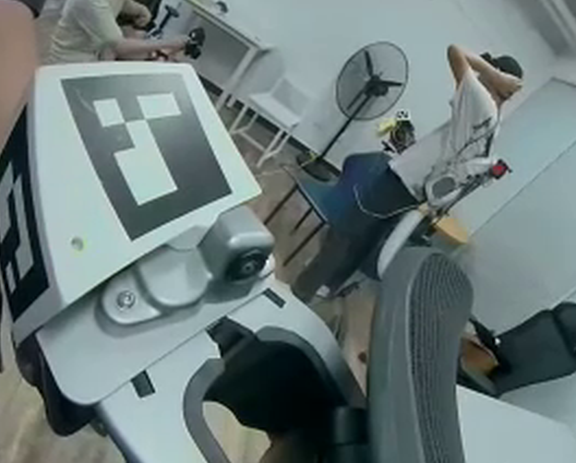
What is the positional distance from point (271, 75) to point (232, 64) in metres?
0.369

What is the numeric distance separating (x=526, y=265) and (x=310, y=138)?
2.358 m

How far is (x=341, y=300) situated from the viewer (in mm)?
1989

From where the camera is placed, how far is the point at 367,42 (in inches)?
113.59

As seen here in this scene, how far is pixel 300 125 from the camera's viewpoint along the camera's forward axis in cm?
334.6

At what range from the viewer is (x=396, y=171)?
1.553 m

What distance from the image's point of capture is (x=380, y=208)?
5.318 ft

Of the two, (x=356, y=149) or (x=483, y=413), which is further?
(x=356, y=149)

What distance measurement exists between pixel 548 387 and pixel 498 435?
833mm

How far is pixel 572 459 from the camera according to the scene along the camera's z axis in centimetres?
74.4

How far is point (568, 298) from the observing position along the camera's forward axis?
128.9 centimetres

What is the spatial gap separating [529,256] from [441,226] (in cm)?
64.9

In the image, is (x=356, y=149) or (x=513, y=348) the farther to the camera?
(x=356, y=149)

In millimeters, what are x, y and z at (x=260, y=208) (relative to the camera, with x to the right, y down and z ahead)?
(-181, -151, 2377)

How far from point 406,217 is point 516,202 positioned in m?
1.151

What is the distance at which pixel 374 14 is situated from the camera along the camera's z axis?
109.36 inches

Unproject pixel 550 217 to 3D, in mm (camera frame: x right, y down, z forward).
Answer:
(1610, -184, 1680)

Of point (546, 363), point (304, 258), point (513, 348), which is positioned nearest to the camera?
point (546, 363)

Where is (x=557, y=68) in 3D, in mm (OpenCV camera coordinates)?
(2305, -1756, 2429)

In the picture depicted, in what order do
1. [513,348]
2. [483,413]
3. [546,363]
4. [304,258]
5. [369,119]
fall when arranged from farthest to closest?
[369,119] → [304,258] → [513,348] → [546,363] → [483,413]

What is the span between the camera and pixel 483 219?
2.300 metres

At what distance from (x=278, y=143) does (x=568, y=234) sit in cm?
228.7

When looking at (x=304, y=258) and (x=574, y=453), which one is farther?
(x=304, y=258)
